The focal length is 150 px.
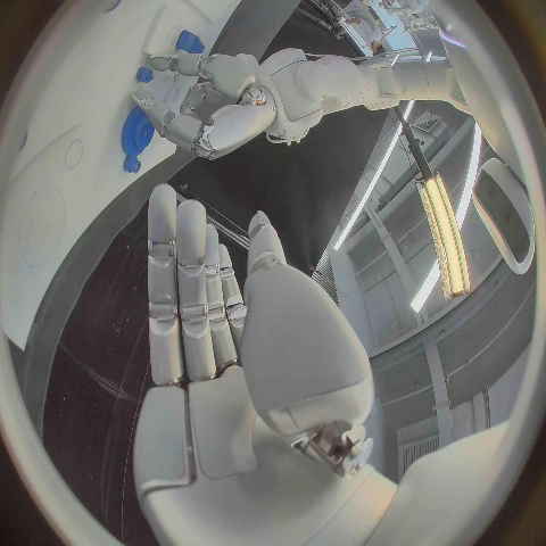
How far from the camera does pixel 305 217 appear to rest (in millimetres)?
1001

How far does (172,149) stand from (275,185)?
0.708 metres

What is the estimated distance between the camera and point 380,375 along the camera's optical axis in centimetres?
149.6

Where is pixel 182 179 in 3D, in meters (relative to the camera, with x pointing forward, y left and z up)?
(0.780, 0.516, 0.454)

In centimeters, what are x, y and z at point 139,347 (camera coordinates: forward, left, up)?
(48.4, 54.3, -25.5)

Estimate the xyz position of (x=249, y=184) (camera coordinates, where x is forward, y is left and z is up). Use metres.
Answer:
(0.862, 0.108, 0.423)

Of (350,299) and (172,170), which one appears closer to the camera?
(172,170)

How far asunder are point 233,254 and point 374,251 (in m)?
2.960

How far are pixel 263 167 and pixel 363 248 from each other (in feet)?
9.705

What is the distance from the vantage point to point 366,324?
2.030 metres

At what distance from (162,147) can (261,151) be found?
690 mm

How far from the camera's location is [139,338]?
49.4 cm

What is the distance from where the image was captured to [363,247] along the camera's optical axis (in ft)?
9.566

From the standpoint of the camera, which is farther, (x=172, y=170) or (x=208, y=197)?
(x=208, y=197)

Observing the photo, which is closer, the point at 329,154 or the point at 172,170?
the point at 172,170

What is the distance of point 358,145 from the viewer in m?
0.786

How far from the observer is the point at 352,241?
3048mm

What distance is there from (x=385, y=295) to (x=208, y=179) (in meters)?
2.786

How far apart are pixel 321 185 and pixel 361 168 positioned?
34.5cm

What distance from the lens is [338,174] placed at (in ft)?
2.898

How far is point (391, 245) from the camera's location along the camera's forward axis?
1.886m

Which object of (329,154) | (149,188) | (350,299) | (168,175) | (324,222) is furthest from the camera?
(350,299)

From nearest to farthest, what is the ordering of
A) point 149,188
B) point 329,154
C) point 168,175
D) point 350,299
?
point 149,188
point 168,175
point 329,154
point 350,299
